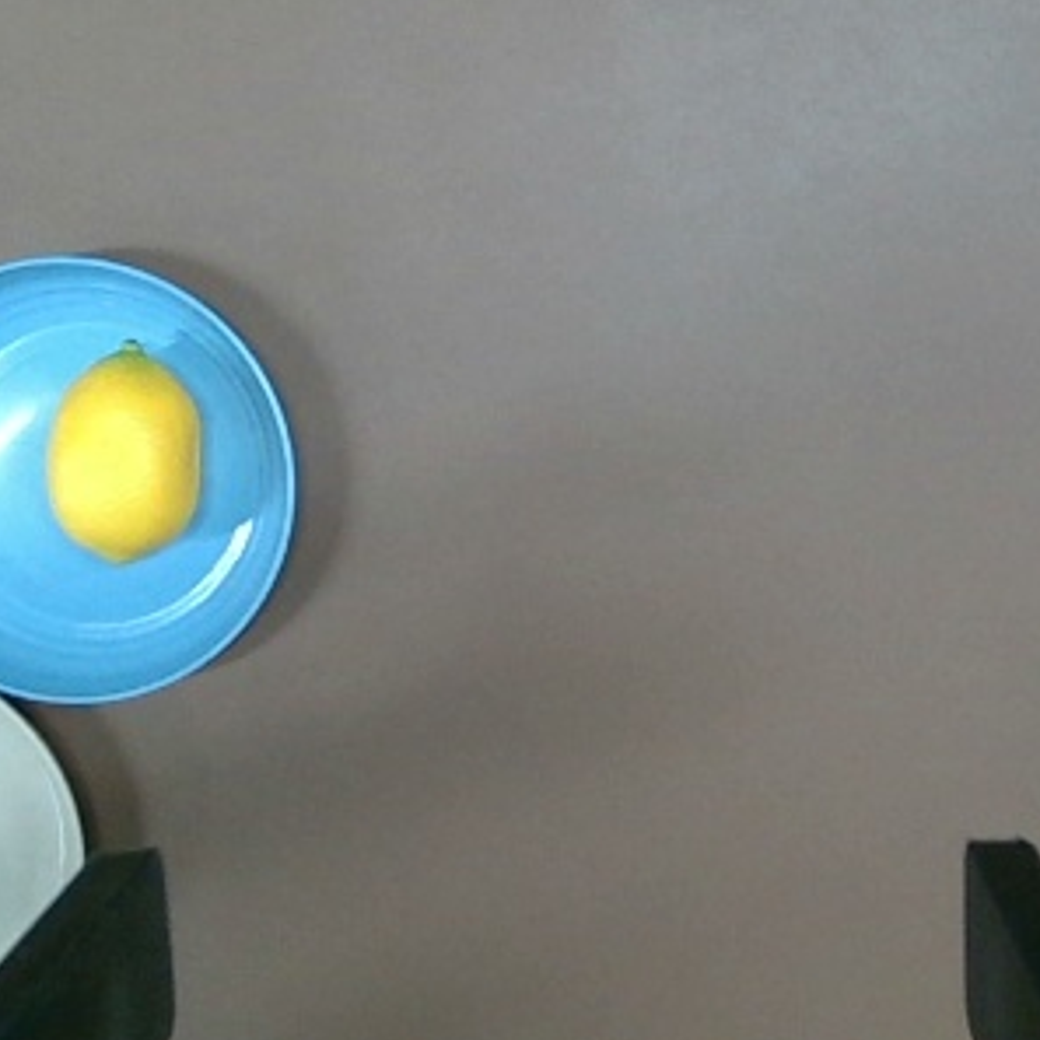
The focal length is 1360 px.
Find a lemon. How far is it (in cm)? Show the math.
Position in the image: (127, 432)
Endpoints: (122, 351), (122, 562)
Size in pixels = 562 - 351 = 211 px
Real size ≈ 8.8 cm
Distance = focal length × real size / size in pixels = 1360 × 8.8 / 211 = 56.7 cm
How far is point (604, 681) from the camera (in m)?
0.623
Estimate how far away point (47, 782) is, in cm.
61.2
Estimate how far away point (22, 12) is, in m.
0.601
